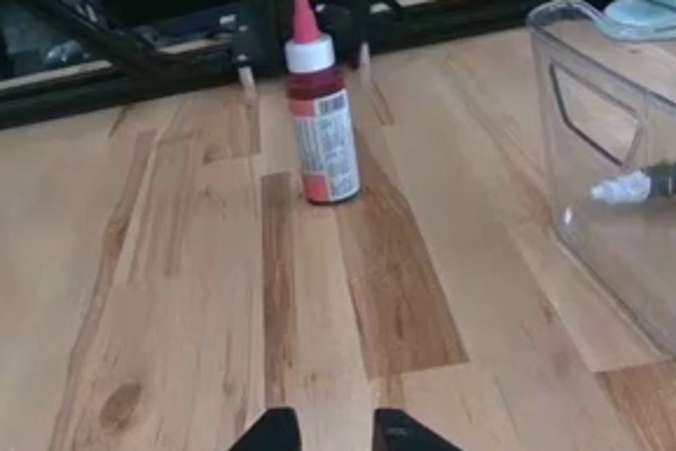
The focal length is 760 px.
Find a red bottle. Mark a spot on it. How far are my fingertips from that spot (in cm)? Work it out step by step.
Where the fingertips would meet: pixel (335, 437), depth ≈ 10.9 cm
Red bottle: pixel (316, 75), depth ≈ 42.5 cm
Ahead = object depth − fingertip depth = 42.5 − 10.9 = 31.6 cm
Right of the fingertips ≈ 2.0 cm
Down from the fingertips ≈ -14.9 cm
Total distance = √(ahead² + right² + down²) = √(31.6² + 2.0² + (-14.9)²) = 35.0 cm
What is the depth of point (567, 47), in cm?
30.4
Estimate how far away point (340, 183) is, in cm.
45.8
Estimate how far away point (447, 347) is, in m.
0.330
